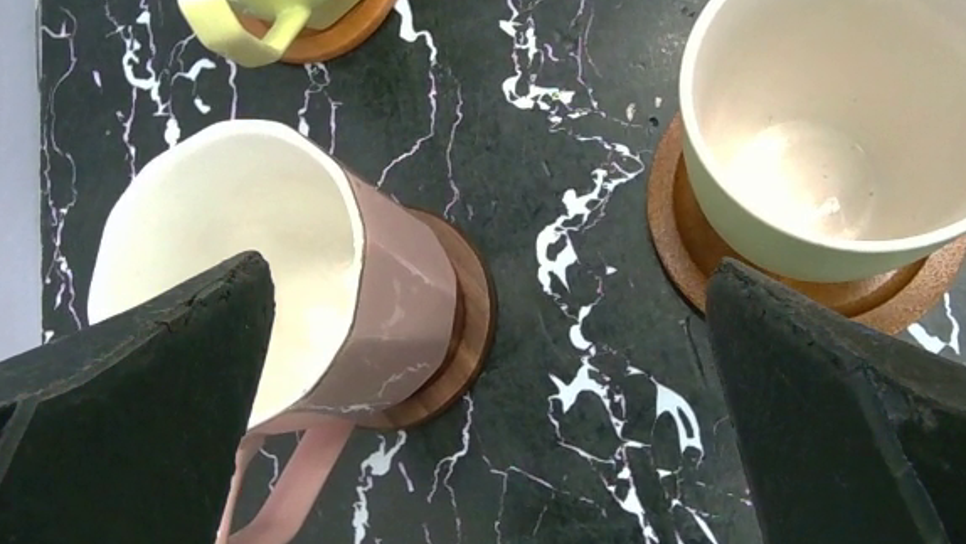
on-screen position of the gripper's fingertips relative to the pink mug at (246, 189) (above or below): below
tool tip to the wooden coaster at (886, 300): 166 mm
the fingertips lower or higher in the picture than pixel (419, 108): lower
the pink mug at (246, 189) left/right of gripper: left
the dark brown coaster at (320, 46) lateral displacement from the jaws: 80 mm to the left
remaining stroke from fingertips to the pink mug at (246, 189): 53 mm
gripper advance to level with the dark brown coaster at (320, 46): 180 mm
